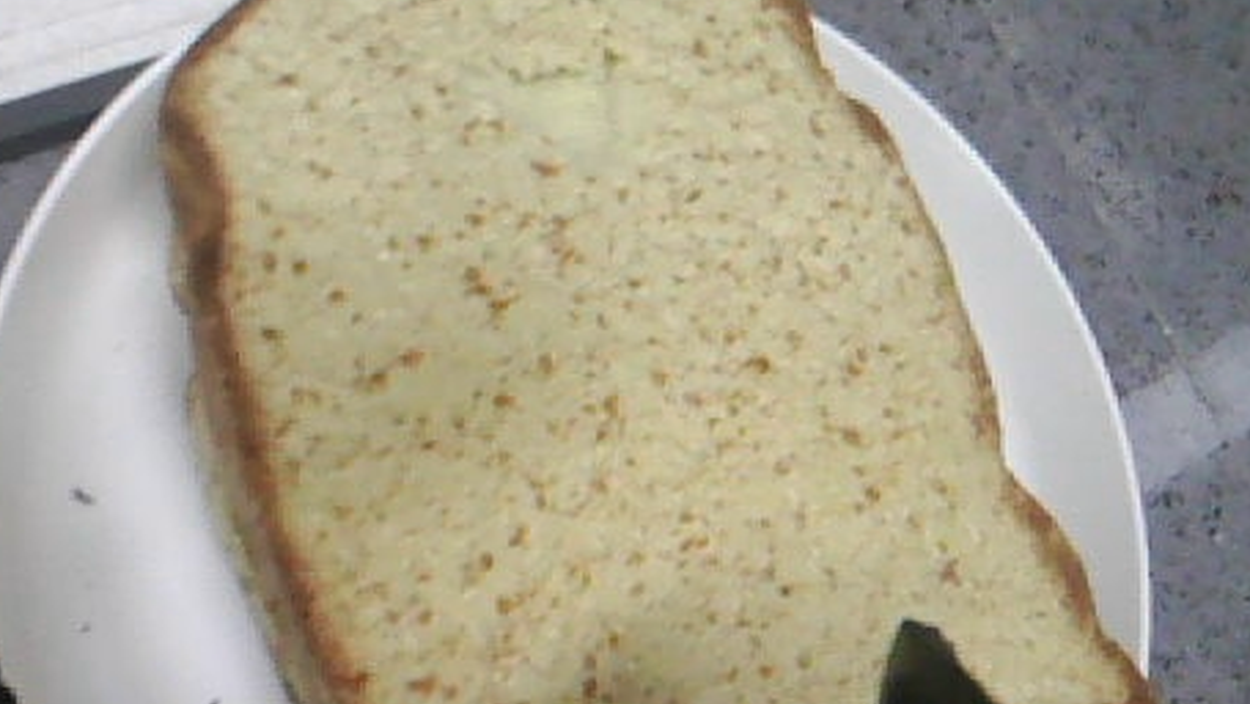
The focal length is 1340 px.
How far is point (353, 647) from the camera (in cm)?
16.0
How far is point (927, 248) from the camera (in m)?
0.199
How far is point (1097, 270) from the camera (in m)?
0.260
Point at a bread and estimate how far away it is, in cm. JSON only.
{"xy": [592, 402], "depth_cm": 17.5}
